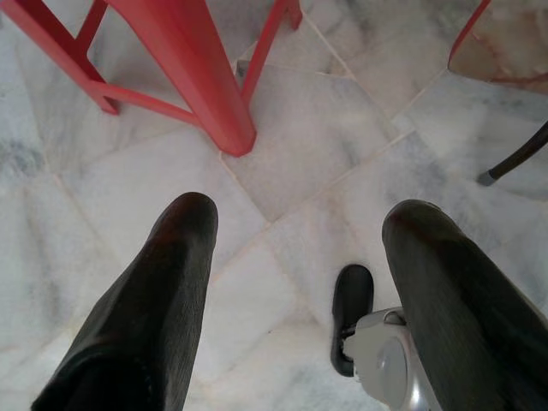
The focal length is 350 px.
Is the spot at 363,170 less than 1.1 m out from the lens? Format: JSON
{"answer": true}
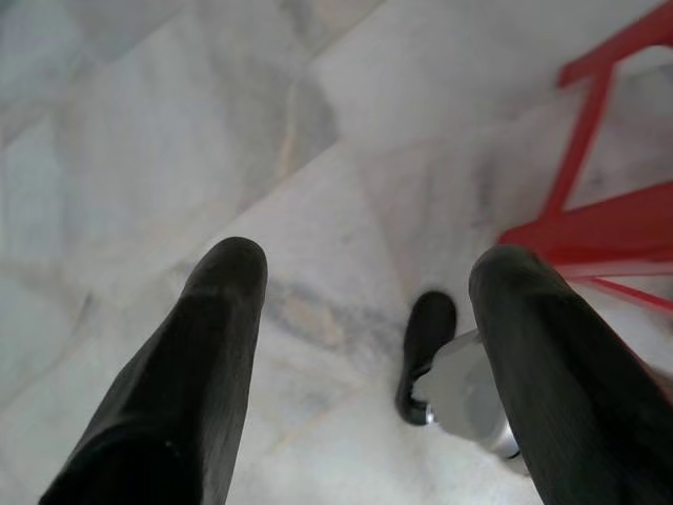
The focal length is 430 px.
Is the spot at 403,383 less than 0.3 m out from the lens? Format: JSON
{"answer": false}
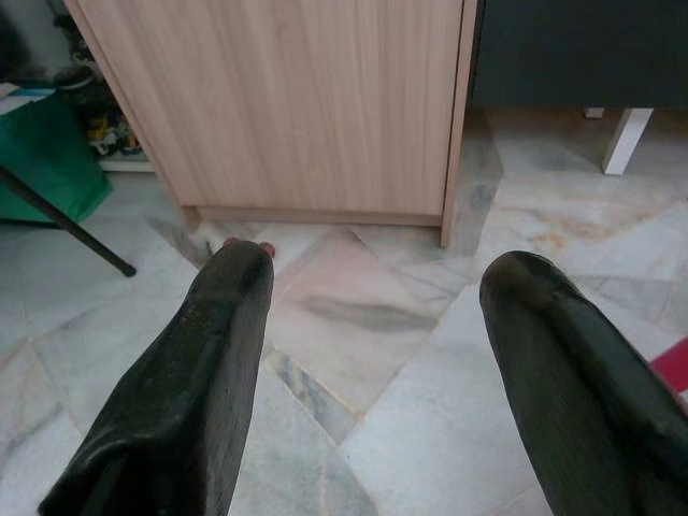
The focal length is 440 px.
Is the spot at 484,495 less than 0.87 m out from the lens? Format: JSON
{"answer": true}
